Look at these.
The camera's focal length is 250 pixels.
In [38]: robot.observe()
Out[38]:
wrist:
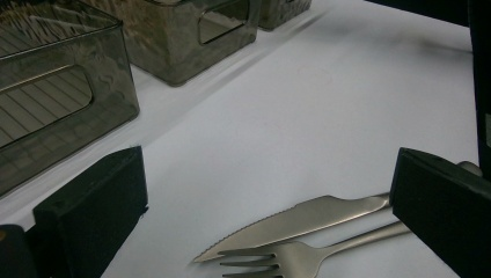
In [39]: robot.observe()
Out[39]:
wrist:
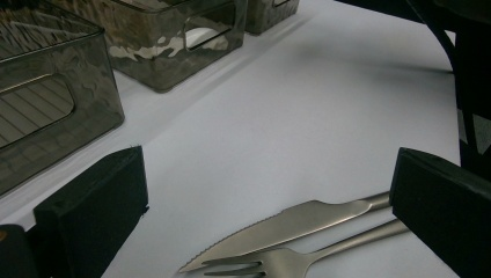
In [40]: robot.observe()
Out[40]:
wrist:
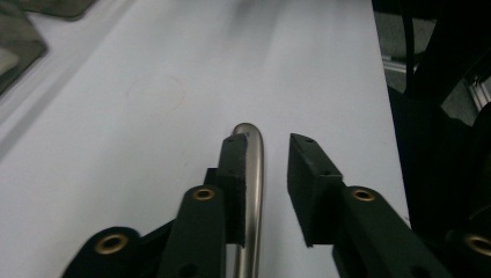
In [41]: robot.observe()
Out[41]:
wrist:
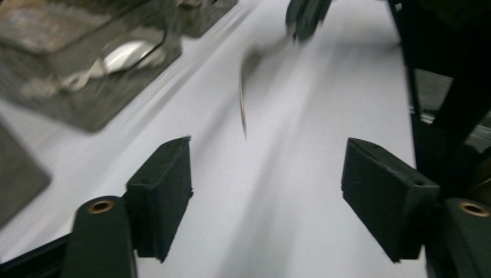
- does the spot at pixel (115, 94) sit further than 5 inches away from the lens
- Yes
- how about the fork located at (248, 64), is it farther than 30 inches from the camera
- No
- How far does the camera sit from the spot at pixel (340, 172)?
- About 8.3 inches
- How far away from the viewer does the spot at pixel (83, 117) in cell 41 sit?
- About 7.8 inches
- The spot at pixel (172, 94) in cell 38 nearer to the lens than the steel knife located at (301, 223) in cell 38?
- No
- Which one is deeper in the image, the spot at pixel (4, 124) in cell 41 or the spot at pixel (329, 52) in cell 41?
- The spot at pixel (329, 52) in cell 41
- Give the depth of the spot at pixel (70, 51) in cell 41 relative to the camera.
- About 6.5 inches
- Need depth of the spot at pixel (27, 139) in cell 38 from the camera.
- About 5.8 inches
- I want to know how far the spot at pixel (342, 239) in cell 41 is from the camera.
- About 6.9 inches
